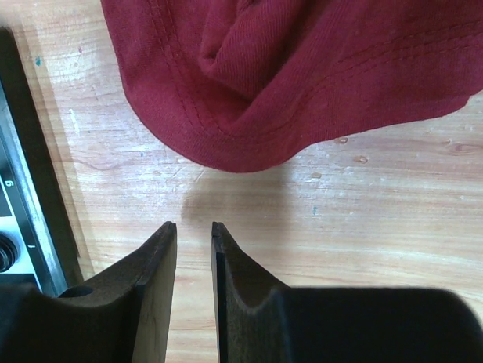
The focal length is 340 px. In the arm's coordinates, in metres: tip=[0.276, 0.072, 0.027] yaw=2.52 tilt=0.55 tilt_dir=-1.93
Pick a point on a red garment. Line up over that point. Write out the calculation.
Red garment: pixel (259, 78)
Where the gripper would land: (197, 220)
Error right in the image: about 0.027 m
Error up in the image: about 0.066 m
Image right, in the arm's axes = (cos(yaw), sin(yaw)) = (cos(2.52), sin(2.52)) = (-0.813, 0.582)
Image up, in the arm's axes = (-sin(yaw), cos(yaw)) = (-0.582, -0.813)
Move = error right * image right + error up * image up = 0.027 * (-0.813, 0.582) + 0.066 * (-0.582, -0.813) = (-0.060, -0.038) m
New position = tip + move = (0.276, 0.072) + (-0.060, -0.038) = (0.216, 0.034) m
Distance to move = sqrt((-0.060)^2 + (-0.038)^2) = 0.071 m
Already lined up (within 0.02 m)? 0.071 >= 0.02, so no
